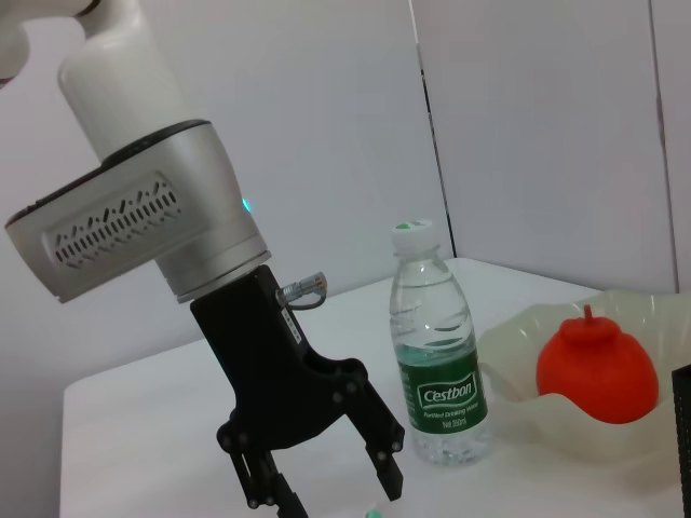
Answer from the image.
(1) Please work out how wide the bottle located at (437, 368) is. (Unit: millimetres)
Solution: around 58 millimetres
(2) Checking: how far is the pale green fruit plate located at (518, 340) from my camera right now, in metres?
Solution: around 0.565 metres
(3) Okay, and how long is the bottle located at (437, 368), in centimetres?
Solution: around 18.0 centimetres
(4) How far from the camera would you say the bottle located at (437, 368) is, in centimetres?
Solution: around 45.5 centimetres
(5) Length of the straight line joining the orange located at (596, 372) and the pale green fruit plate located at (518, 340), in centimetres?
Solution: around 9.3 centimetres
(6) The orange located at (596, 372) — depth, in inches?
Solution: around 18.9 inches
